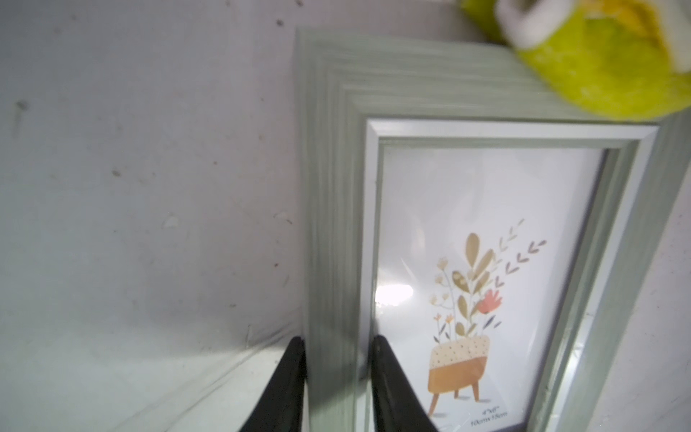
Report the point-to-point distance between the spot at (338, 282) and the spot at (308, 291). I need it in m. A rough figure will do. 0.01 metres
Please report the distance between the lens and the spot at (387, 69). I need it in m. A rough figure will do. 0.06 metres
Check which of the spot at (519, 222) and the spot at (362, 111) is farther from the camera. the spot at (519, 222)
depth of the spot at (338, 282)
I need it in m. A rough figure will do. 0.08 metres
